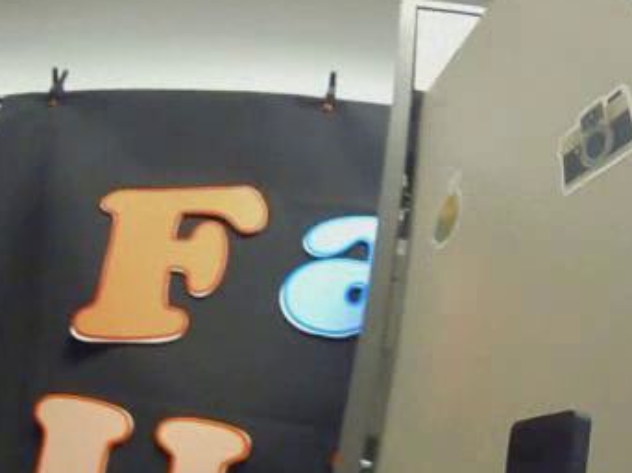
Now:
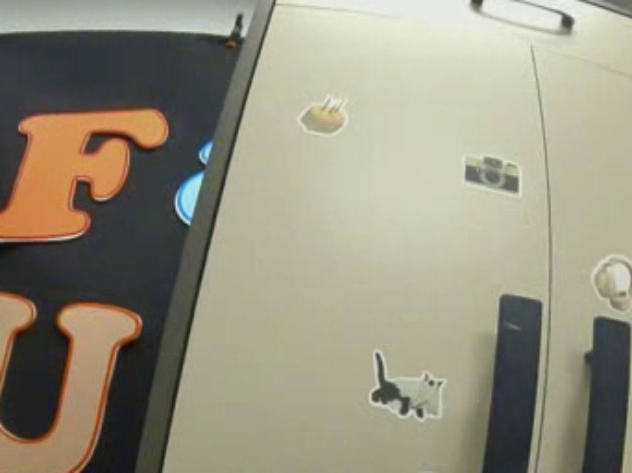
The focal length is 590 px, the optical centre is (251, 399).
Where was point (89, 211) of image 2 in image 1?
[186, 309]
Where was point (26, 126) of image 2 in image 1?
[110, 204]
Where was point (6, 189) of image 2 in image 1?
[93, 279]
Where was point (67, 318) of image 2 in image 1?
[167, 432]
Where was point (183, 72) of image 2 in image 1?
[279, 142]
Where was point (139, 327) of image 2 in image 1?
[247, 446]
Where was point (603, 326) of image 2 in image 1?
out of view
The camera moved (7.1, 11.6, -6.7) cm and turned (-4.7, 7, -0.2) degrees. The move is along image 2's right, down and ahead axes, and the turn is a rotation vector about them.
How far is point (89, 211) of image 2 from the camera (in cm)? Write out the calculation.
In image 1: (186, 309)
Lens distortion: too large to triangulate
Depth ~ 90.1 cm
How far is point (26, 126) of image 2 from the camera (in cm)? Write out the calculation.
In image 1: (110, 204)
Lens distortion: too large to triangulate
Depth ~ 92.4 cm
